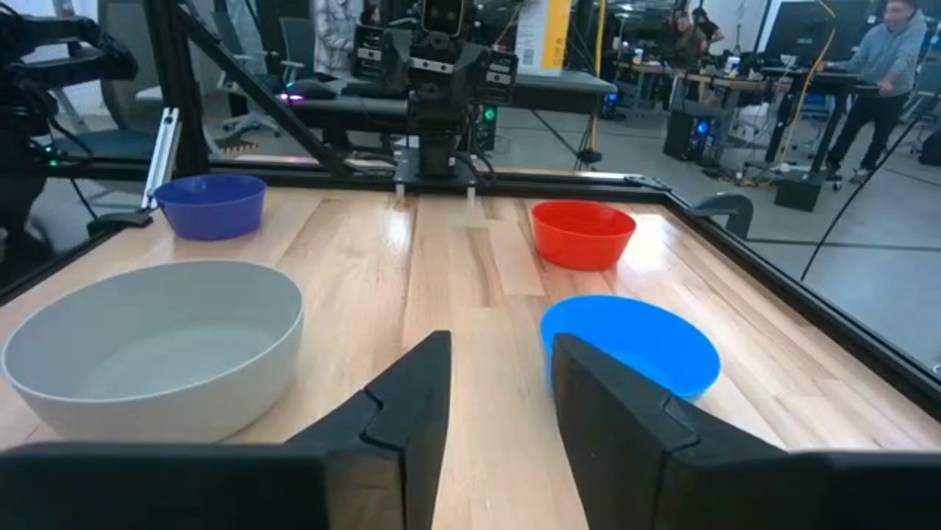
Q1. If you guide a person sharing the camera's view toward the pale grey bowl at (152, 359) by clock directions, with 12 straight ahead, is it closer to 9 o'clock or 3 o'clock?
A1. 9 o'clock

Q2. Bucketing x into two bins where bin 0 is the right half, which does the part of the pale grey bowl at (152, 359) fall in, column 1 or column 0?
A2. column 1

